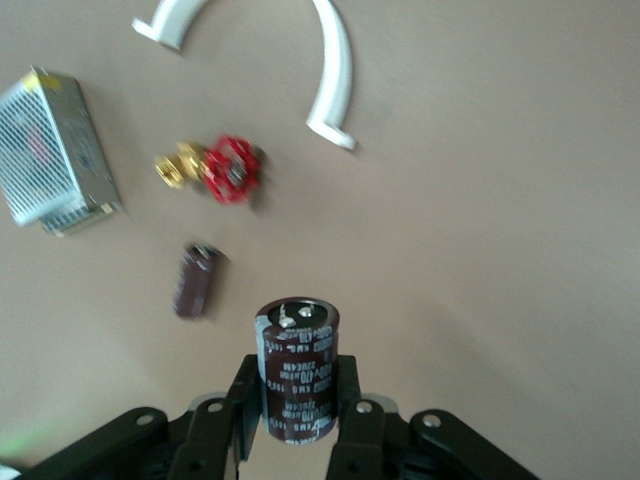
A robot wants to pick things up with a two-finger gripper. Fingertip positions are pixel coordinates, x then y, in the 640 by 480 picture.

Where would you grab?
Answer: [[196, 325], [202, 231]]

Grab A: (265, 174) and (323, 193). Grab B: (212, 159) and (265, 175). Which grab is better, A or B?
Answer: B

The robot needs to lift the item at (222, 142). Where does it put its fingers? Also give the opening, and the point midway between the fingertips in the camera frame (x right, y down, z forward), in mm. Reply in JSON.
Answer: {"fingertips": [[203, 168], [275, 172]], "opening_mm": 65, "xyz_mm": [-66, -57, 300]}

